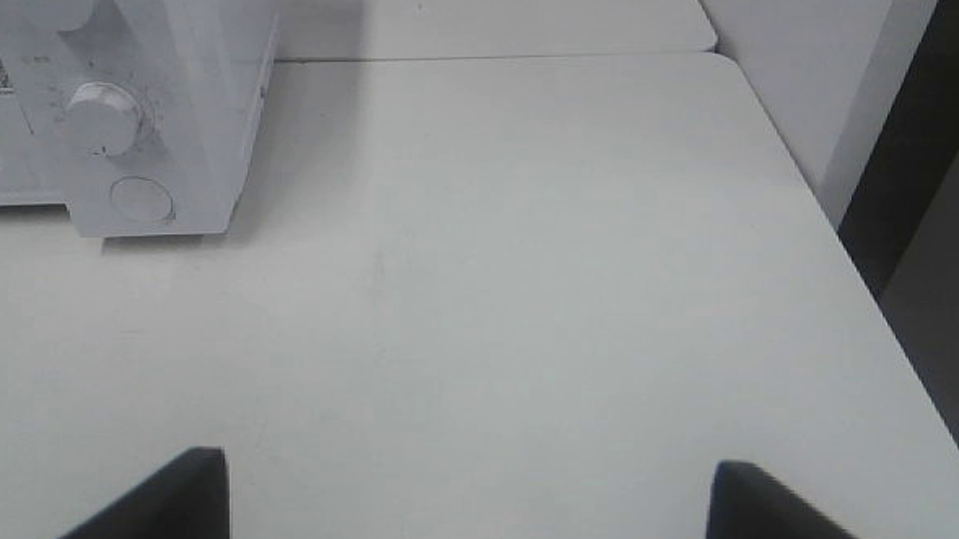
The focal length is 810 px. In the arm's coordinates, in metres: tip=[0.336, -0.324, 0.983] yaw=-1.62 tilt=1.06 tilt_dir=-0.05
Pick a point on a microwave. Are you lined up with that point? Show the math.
Microwave: pixel (116, 56)
Where the gripper would land if lowered straight down: below the picture
Offset right in the picture: about -0.182 m
Offset up in the picture: about 0.324 m
Picture right, in the arm's axes = (cos(yaw), sin(yaw)) = (cos(-1.62), sin(-1.62)) = (-0.049, -0.999)
Picture up, in the arm's axes = (-sin(yaw), cos(yaw)) = (0.999, -0.049)
Move = offset right * picture right + offset up * picture up = -0.182 * (-0.049, -0.999) + 0.324 * (0.999, -0.049) = (0.333, 0.166) m
Target = tip + move = (0.336, -0.324) + (0.333, 0.166) = (0.669, -0.158) m
Length of the move = sqrt(0.333^2 + 0.166^2) = 0.372 m
Lined up (within 0.02 m)? 0.372 >= 0.02, so no
